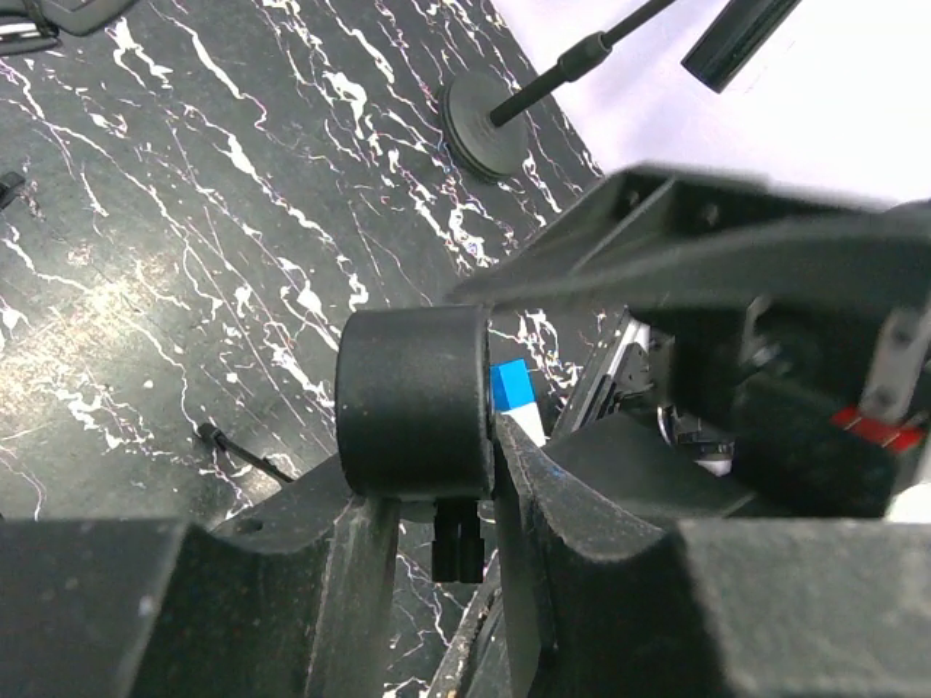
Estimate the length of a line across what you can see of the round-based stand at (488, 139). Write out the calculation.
Physical size ≈ 10.6 cm
Opposite edges: (462, 75), (505, 178)
Apparent size = √((505 − 462)² + (178 − 75)²) = 112 px
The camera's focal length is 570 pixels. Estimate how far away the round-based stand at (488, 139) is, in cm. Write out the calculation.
Depth = focal length × physical size ÷ apparent size = 570 × 10.6 ÷ 112 = 53.9 cm
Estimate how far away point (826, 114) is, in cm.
57.5
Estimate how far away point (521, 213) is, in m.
0.584
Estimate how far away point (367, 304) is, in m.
0.442
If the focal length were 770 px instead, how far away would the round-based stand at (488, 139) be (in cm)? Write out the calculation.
Depth = focal length × physical size ÷ apparent size = 770 × 10.6 ÷ 112 = 72.9 cm
